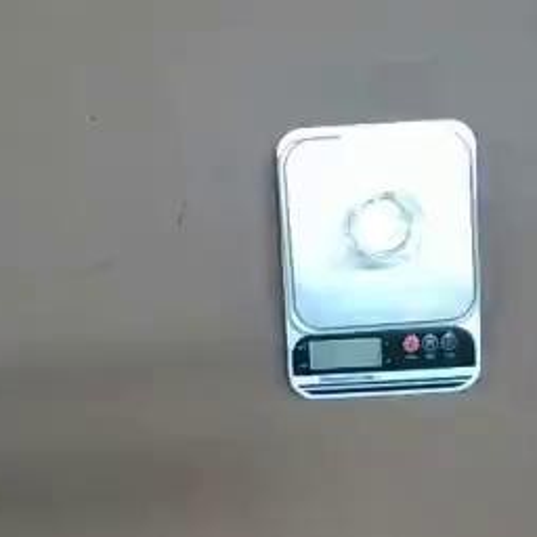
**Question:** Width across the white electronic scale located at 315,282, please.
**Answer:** About 14.5 cm, judging by the image.

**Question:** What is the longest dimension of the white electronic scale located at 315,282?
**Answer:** Somewhere around 20.3 cm.

